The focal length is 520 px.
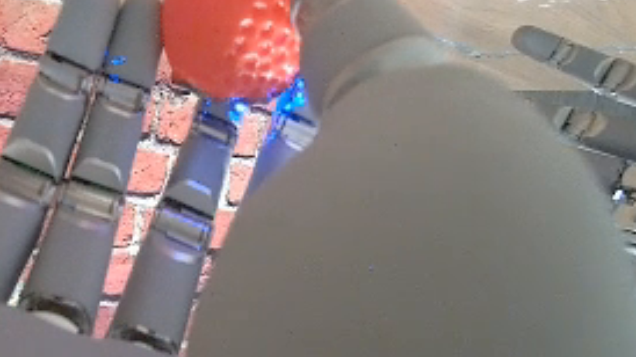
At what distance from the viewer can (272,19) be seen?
0.436 ft

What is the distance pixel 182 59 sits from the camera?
0.13 m

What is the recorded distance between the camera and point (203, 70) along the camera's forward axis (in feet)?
0.44

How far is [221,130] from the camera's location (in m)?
0.14

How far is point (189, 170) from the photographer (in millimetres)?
135

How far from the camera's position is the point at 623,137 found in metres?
0.33

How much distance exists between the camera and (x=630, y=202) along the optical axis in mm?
315

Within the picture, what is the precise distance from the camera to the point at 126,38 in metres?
0.13

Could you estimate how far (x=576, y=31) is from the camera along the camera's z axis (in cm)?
52.2
